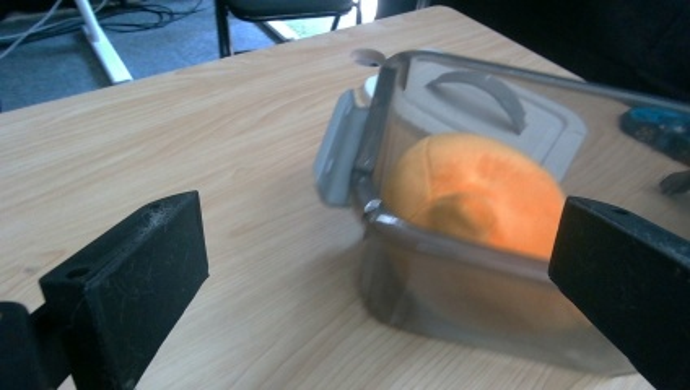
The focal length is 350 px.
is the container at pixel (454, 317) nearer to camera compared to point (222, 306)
yes
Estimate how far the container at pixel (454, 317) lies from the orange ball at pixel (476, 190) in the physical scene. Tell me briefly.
0.083 m
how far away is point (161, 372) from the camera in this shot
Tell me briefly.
Around 0.215 m.
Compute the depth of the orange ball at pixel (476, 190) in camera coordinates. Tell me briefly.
0.179 m.
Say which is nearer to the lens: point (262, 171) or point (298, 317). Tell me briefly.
I'd say point (298, 317).
